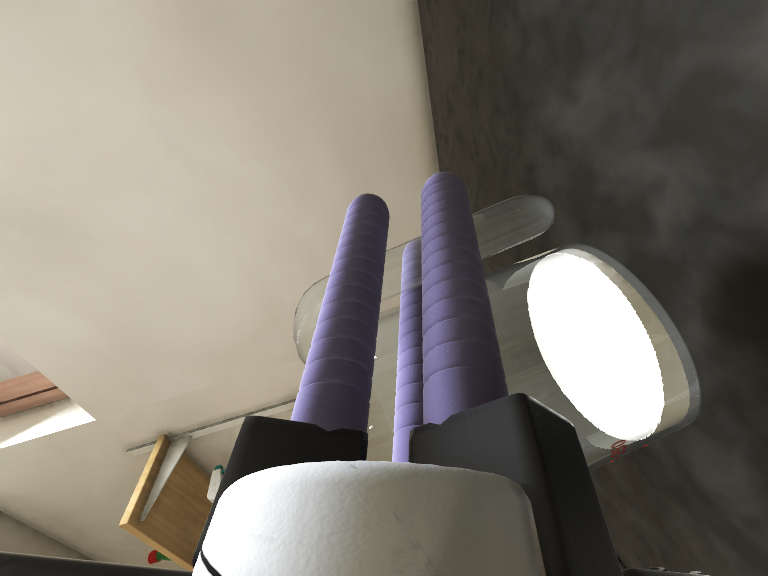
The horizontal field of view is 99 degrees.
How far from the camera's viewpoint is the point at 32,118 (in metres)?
0.499

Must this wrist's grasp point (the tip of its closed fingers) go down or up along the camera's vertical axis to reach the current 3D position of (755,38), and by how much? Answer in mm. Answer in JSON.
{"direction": "up", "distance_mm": 77}

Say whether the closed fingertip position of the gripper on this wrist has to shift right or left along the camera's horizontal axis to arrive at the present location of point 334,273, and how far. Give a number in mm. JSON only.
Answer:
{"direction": "left", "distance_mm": 26}

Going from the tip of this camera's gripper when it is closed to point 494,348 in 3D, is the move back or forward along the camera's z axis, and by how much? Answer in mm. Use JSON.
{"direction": "back", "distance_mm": 68}

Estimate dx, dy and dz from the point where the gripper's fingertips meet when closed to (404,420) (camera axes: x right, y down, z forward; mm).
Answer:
(-6, 67, -50)

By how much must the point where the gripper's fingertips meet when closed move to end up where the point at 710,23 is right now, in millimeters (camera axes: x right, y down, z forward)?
(144, -95, 19)

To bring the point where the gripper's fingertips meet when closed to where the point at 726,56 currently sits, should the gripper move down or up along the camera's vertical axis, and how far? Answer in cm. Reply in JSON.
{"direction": "up", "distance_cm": 7.7}

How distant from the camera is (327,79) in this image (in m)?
0.540

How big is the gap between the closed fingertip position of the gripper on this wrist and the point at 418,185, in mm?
552

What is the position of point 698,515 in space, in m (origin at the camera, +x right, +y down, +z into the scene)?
(0.241, 0.174, 0.250)

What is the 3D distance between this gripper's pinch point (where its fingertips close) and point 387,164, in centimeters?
53.0

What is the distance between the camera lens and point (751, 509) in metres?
0.207

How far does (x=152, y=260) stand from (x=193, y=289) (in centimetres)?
9.1

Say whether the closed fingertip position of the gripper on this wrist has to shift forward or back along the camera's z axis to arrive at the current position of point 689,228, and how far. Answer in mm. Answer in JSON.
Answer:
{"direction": "forward", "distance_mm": 57}

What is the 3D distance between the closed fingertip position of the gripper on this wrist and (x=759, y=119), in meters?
0.166

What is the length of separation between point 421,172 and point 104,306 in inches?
27.53

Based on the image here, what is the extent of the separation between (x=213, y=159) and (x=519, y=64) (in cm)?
49.9

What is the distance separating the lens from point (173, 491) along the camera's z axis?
0.842m

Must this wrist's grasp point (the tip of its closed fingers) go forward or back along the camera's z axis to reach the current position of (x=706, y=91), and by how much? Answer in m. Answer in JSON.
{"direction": "forward", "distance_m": 0.029}

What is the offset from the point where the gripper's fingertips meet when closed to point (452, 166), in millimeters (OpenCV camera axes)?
(107, -178, 427)
